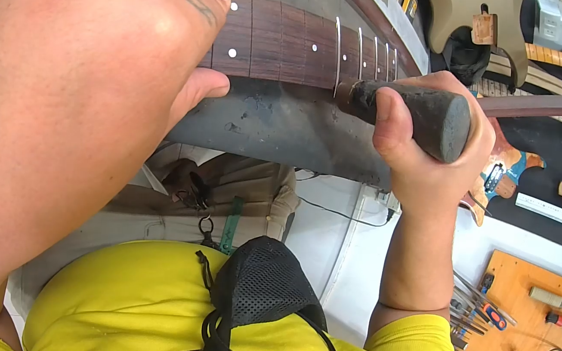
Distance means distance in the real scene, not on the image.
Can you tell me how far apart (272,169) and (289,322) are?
33.7cm

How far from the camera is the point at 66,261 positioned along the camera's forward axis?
234mm

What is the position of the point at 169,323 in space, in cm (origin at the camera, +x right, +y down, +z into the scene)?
(-9.5, 13.6, 19.7)

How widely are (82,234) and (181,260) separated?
13.7 centimetres

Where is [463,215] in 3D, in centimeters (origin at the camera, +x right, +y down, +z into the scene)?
(54.7, 11.1, 63.6)

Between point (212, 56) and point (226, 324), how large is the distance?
0.201m

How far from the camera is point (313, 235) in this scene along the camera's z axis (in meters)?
0.993

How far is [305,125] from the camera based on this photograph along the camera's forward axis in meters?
0.226

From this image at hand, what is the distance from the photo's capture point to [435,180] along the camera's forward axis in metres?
0.155

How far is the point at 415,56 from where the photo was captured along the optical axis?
0.333m

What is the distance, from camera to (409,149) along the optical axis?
0.145 metres

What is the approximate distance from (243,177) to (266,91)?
0.339 m

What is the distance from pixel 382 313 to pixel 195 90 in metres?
0.371

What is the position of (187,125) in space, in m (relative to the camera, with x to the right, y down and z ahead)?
(-0.056, -0.031, 0.152)

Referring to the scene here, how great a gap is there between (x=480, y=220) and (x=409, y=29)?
0.549 meters

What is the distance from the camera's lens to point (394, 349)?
23.8 cm

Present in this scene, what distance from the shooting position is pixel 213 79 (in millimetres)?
123

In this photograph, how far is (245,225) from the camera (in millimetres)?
466
